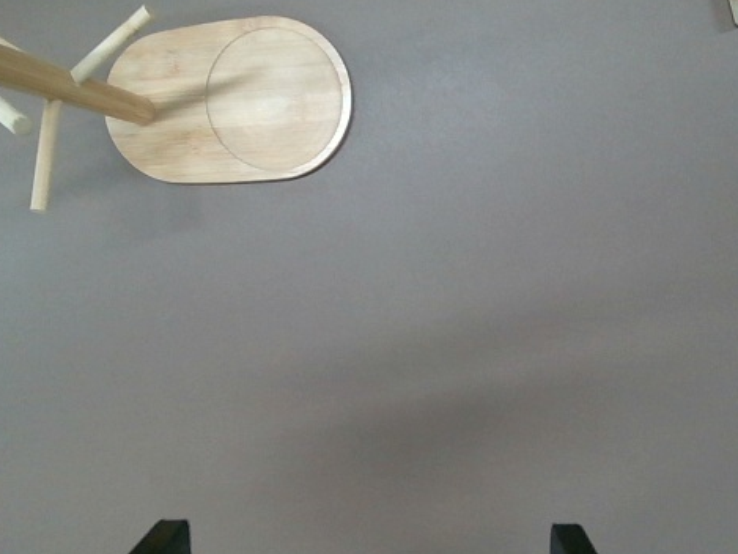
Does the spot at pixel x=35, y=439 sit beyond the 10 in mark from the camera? yep
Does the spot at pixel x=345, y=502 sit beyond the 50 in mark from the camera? nope
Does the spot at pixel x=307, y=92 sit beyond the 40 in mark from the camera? nope
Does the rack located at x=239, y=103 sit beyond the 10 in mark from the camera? yep
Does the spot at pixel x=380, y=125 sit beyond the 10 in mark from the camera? yep
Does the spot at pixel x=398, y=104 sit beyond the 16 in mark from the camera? yep
